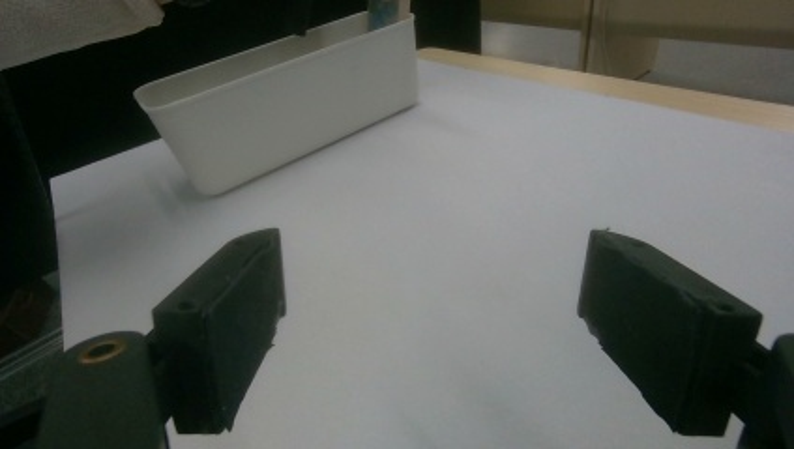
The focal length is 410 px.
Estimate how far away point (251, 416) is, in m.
0.206
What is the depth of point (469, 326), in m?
0.226
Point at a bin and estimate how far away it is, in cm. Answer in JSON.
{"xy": [283, 103], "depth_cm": 37.5}
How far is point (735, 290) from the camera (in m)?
0.213
